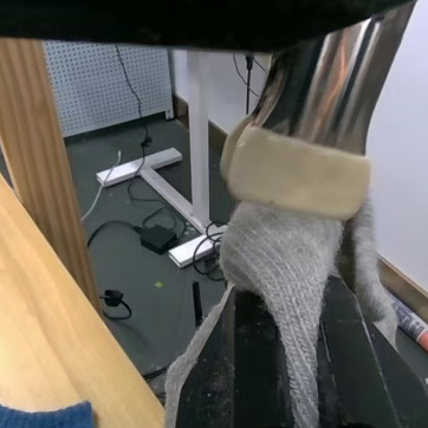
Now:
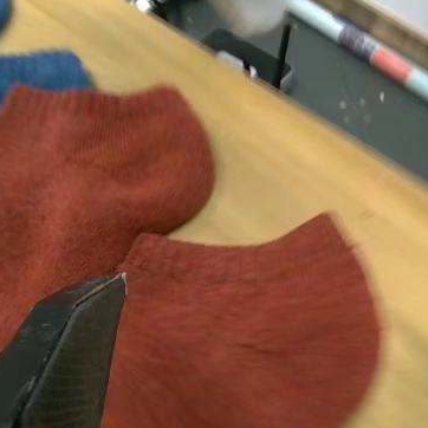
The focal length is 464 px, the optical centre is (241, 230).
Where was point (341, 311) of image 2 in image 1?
out of view
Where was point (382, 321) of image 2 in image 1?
out of view
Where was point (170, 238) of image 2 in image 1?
out of view
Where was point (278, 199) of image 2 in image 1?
out of view
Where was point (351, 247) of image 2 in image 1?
out of view
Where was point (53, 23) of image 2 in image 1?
out of view
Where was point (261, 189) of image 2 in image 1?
out of view
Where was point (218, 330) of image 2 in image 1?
out of view
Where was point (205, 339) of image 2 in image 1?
out of view
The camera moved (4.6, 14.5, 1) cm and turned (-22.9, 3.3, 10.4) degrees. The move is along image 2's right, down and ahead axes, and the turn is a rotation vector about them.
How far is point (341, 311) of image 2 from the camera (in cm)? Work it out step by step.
Match in image 1: out of view, so can't triangulate
Depth: about 16.1 cm
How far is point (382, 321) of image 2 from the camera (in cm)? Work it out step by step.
Match in image 1: out of view, so can't triangulate
Depth: about 15.9 cm
